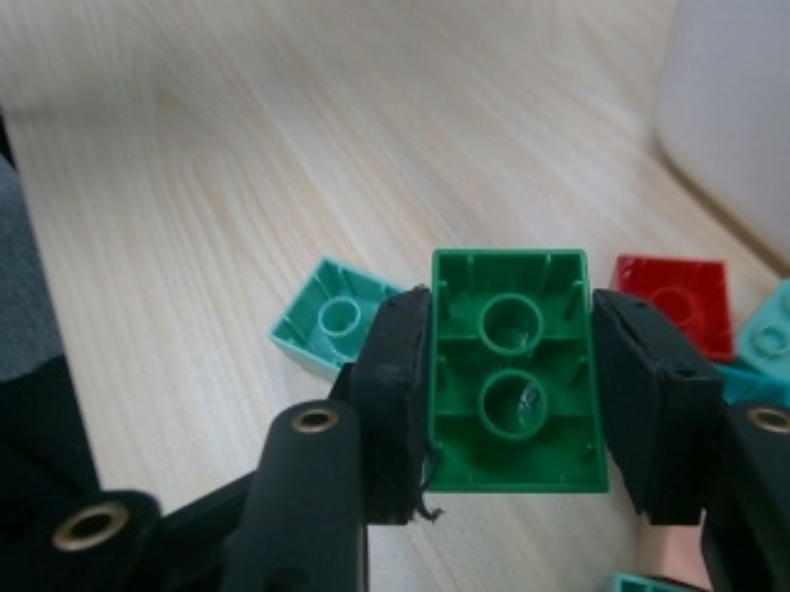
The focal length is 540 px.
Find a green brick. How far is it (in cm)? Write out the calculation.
Position in the image: (514, 418)
Edge pixels: (517, 252), (517, 492)
Apparent size = 492 - 252 = 240 px
Actual size ≈ 4.7 cm
Depth = focal length · actual size / apparent size = 540 · 4.7 / 240 = 10.6 cm
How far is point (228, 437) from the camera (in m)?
0.17
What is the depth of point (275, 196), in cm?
21.6
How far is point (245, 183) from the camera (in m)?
0.22
